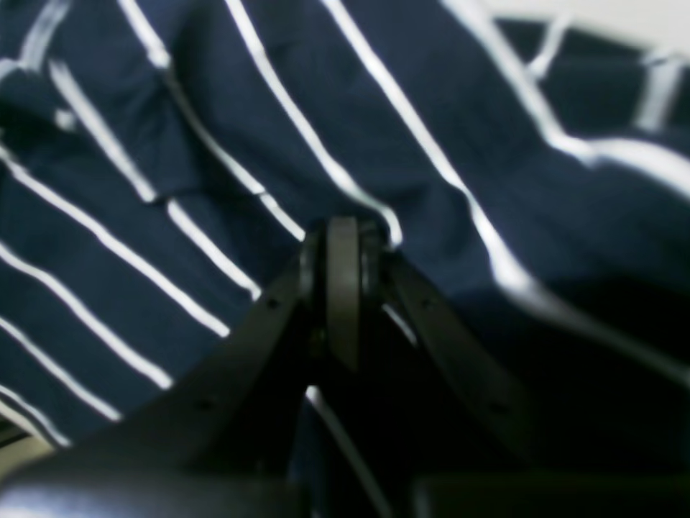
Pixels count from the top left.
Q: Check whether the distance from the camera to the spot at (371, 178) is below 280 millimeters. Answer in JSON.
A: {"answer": true}
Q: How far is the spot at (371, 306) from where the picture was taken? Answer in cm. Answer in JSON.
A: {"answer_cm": 9.5}
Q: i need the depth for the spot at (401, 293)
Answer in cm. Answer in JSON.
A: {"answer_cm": 8.7}
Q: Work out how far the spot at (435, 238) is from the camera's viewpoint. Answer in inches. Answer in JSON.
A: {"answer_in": 5.0}
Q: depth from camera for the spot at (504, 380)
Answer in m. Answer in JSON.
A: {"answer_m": 0.063}
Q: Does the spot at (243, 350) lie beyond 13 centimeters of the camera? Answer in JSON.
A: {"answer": false}
